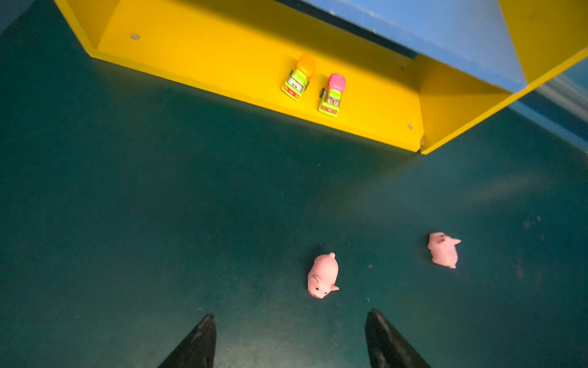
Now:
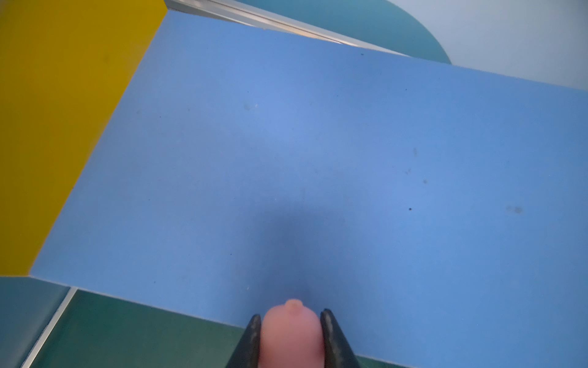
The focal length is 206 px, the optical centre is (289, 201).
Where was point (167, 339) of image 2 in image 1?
[104, 103]
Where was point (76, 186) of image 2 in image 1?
out of view
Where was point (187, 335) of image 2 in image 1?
[125, 102]
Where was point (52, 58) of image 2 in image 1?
out of view
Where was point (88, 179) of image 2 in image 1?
out of view
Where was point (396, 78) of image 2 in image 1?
out of view
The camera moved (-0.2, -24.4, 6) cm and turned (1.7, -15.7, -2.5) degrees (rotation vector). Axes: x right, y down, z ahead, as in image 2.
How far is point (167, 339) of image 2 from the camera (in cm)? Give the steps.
Match in image 1: (104, 103)
Lens distortion: small, but non-square pixels can throw off triangulation
Depth by eye ≈ 22.5 cm
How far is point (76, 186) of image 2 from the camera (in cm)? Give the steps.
Match in image 1: out of view, so can't triangulate
Depth by eye ≈ 12.1 cm
